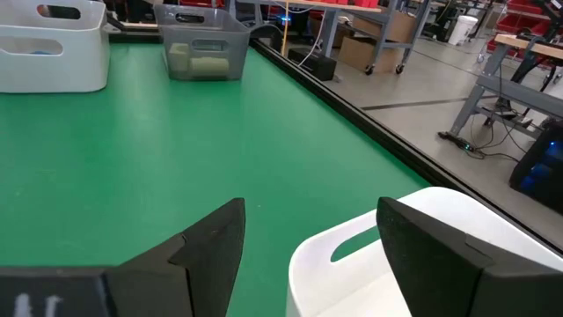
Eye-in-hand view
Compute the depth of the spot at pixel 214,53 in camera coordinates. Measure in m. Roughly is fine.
0.44 metres
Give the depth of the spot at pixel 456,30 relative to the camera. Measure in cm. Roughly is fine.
427 centimetres
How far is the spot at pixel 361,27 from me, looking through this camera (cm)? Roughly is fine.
296 centimetres
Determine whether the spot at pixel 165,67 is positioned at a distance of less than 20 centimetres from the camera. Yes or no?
no
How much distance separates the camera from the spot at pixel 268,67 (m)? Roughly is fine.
0.58 metres
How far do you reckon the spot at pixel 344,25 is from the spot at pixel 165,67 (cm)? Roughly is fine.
303 centimetres
